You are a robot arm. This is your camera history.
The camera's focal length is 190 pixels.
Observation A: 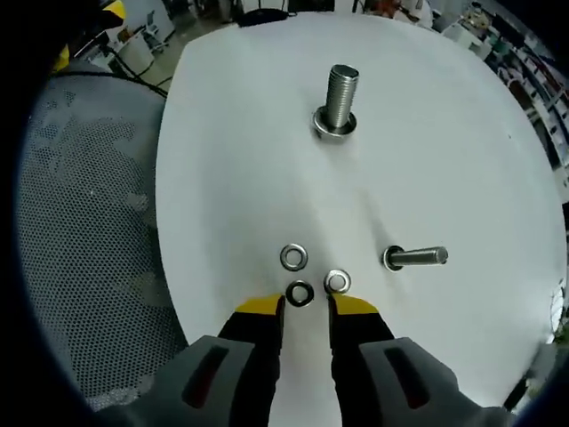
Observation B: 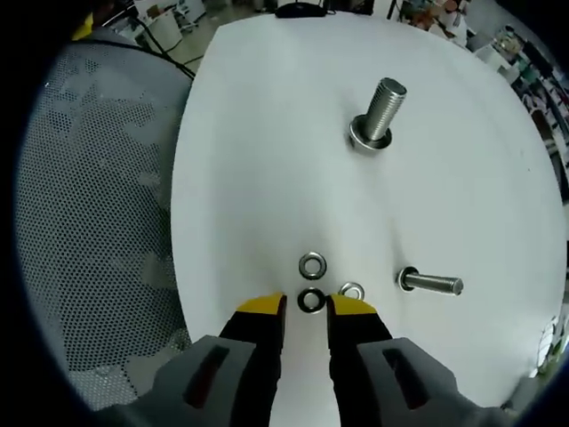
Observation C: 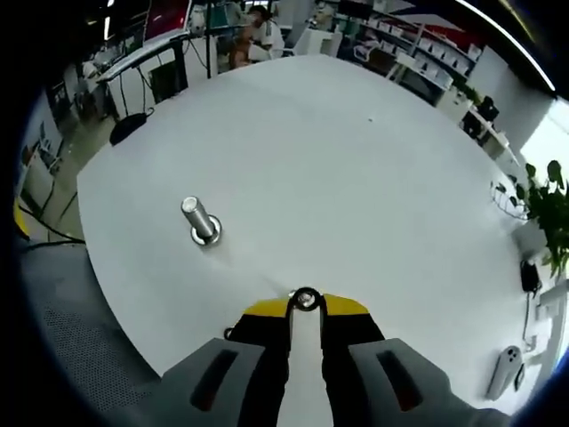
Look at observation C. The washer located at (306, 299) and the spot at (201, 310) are 4.6 inches apart.
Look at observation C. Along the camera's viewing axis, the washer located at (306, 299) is 5.1 inches out.
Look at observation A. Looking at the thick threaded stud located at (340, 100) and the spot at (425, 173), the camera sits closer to the thick threaded stud located at (340, 100).
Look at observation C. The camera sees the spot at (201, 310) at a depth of 6.3 inches.
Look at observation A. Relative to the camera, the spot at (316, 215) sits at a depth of 5.5 inches.
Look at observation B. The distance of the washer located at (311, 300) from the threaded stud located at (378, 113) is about 5.5 inches.
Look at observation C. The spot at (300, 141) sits 11.9 inches from the camera.
